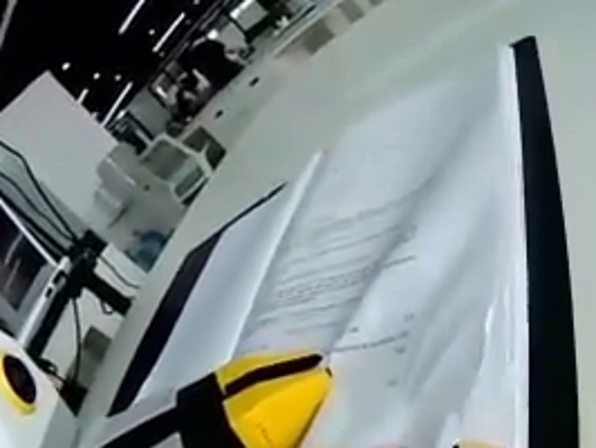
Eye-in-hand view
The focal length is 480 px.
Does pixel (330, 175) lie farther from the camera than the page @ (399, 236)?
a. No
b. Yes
b
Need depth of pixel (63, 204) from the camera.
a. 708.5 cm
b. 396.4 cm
b
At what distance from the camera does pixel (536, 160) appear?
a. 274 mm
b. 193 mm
b
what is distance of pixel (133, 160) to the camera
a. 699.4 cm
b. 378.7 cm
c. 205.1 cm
b
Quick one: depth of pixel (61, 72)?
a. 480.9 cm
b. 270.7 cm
a
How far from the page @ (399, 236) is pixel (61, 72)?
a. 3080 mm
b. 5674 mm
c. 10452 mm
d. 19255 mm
b
